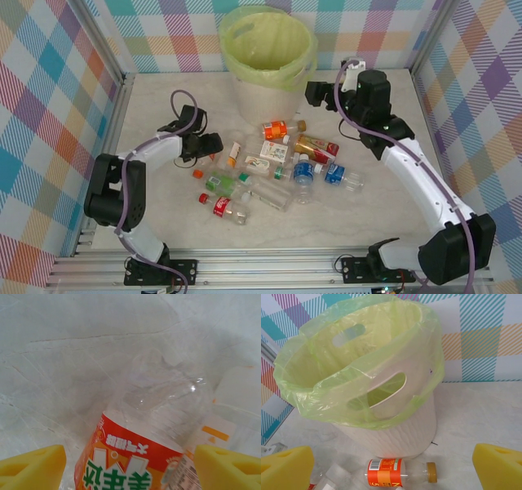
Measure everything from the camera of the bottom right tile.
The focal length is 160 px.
**Question:** Lining up with the yellow cap at (432,472) — what's the left/right and up/down move for the gripper? Reply in plain English.
**Answer:** Shift it 86 millimetres to the right and 219 millimetres down.

**Question:** you're the gripper. is the bin at (396,416) less than 70 millimetres from your fingertips? (Y/N)
**Answer:** N

**Question:** How far forward, along the gripper's axis, is the yellow cap at (432,472) from the tips of the jaws? Reply in plain English.
**Answer:** 153 millimetres or so.

